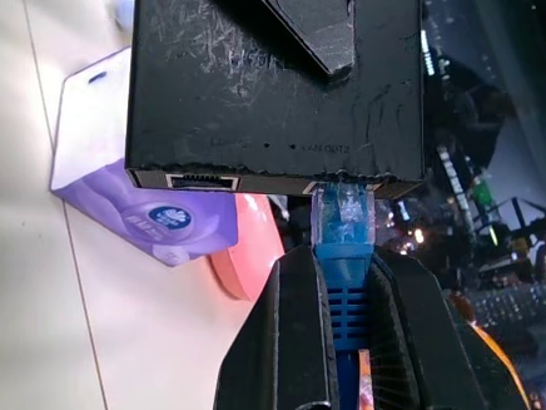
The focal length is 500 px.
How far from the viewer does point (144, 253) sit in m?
0.378

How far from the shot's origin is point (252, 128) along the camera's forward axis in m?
0.099

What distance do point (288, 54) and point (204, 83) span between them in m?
0.017

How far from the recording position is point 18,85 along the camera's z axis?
31.2cm

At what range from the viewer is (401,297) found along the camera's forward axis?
0.248 feet

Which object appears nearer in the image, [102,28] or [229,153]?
[229,153]

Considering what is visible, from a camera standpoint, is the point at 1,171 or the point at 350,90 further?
the point at 1,171

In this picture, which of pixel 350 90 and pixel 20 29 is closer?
pixel 350 90

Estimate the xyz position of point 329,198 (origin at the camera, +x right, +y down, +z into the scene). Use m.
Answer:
(0.012, -0.001, 0.102)

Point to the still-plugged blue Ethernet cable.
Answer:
[342,228]

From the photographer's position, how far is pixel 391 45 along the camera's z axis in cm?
10.6

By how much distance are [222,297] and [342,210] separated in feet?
1.316

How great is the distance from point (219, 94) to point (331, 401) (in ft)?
0.208

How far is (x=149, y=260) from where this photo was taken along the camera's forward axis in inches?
15.06

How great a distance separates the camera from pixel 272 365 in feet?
0.208

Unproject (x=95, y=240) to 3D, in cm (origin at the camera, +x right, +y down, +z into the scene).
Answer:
(-11.7, 2.3, 32.3)

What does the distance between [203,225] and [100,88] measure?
116 mm

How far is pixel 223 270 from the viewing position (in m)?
0.486
